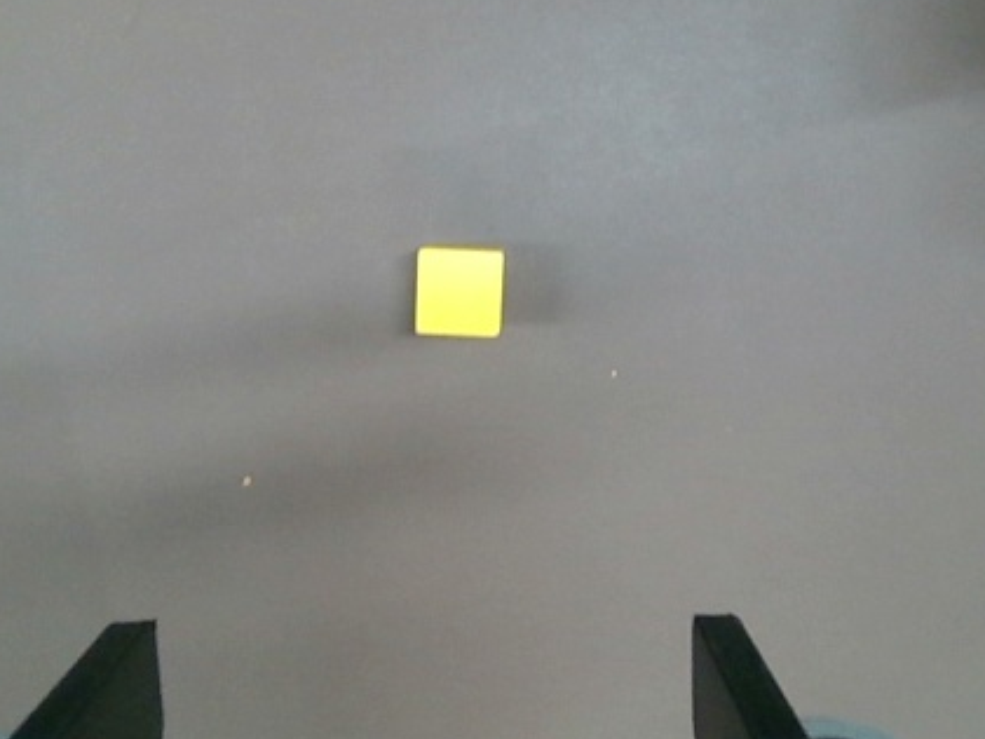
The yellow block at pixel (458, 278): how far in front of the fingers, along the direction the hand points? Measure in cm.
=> 36.7cm
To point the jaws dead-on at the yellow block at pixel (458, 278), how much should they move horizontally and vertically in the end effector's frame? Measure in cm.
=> left: 0.2cm, up: 3.3cm
